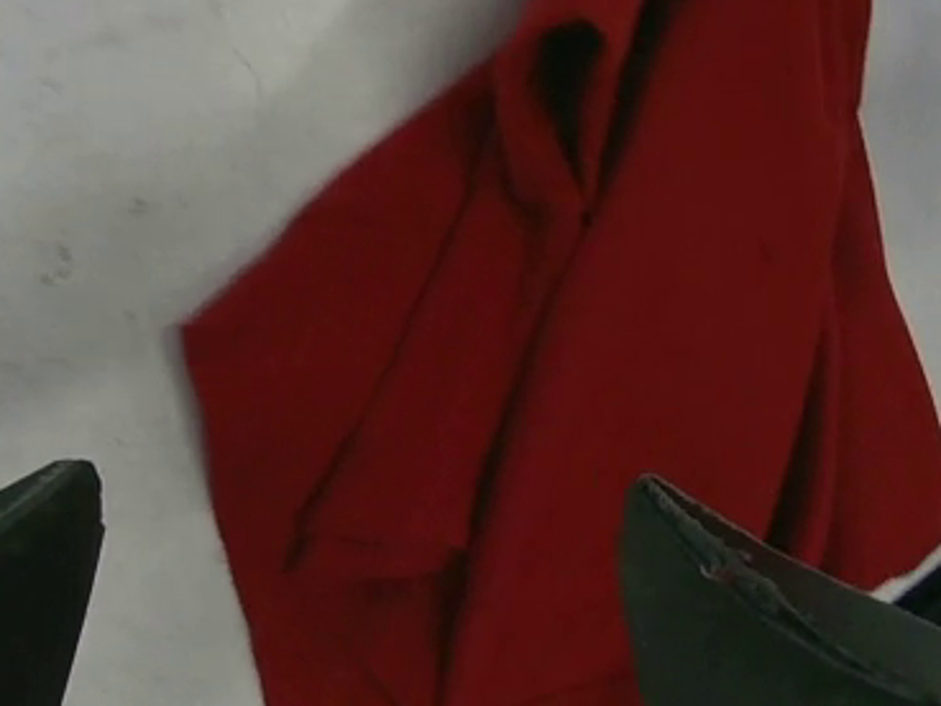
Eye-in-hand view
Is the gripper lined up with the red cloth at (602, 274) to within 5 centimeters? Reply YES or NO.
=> NO.
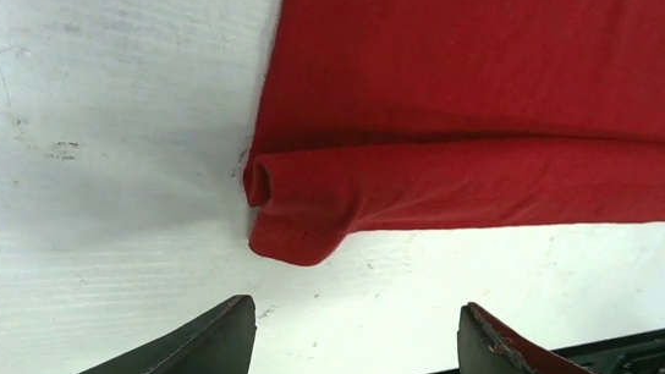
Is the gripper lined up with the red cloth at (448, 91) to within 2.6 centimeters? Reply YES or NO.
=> NO.
